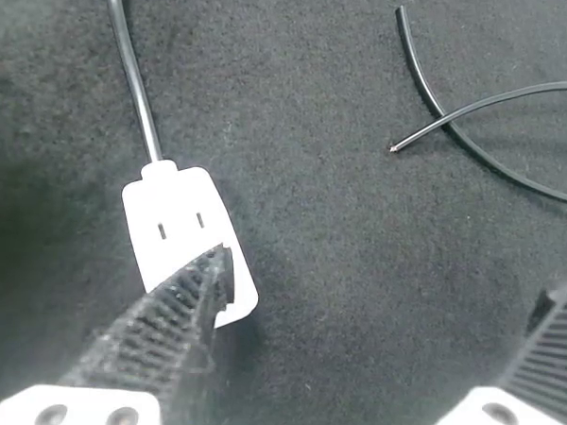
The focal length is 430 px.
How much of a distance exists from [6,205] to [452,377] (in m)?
0.164

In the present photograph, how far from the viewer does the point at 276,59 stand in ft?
0.573

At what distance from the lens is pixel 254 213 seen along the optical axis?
6.13 inches

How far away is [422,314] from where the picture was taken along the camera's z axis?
0.163 meters

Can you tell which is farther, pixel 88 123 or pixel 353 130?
pixel 353 130

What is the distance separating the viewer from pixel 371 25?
192mm

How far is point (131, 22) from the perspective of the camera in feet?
0.530

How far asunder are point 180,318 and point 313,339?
6.6 cm

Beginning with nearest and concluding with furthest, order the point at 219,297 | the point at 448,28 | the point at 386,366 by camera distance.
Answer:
the point at 219,297
the point at 386,366
the point at 448,28

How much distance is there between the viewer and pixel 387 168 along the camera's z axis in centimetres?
17.6

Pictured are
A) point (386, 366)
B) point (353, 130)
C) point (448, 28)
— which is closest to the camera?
point (386, 366)

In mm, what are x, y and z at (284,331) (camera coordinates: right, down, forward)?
(0, 40, 148)

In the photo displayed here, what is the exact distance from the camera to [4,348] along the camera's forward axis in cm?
12.6

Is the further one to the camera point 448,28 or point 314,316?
point 448,28

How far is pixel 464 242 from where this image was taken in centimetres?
17.6

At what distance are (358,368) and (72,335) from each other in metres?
0.094

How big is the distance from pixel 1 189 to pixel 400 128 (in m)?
0.150

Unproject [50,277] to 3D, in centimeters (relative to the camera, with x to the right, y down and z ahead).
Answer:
(-7.3, 2.0, 13.4)

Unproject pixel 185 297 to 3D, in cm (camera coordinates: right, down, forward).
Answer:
(-2.3, 2.0, 10.2)

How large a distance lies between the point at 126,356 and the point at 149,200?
0.055 meters

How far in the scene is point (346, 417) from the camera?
0.480 ft

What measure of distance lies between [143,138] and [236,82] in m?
0.043

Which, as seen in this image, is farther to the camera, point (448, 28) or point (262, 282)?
point (448, 28)
